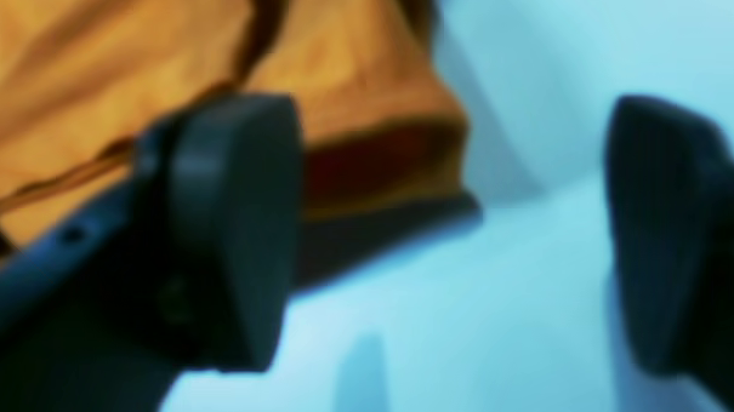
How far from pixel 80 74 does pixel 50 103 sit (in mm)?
12

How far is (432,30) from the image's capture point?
178mm

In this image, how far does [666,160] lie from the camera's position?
8.2 centimetres

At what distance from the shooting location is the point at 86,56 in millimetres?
191

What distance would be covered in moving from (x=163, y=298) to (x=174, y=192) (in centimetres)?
1.5

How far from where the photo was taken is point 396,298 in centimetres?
17.0

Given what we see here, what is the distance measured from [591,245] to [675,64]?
46 mm

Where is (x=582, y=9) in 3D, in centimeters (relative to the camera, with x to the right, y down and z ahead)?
(5.4, -4.9, 15.9)

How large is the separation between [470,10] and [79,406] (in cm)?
13.6

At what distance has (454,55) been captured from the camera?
0.570 ft

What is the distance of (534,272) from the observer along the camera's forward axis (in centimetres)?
15.4

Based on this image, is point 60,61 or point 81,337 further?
point 60,61

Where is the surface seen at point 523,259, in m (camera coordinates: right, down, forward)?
(0.038, 0.013, 0.156)

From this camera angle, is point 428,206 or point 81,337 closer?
point 81,337

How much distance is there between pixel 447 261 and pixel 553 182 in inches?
1.29

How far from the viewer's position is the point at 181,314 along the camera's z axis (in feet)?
0.296

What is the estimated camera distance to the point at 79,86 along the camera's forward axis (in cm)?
19.1

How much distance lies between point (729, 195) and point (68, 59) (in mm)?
177

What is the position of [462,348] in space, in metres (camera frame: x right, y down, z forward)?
(0.024, 0.034, 0.160)

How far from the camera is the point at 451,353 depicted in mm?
161
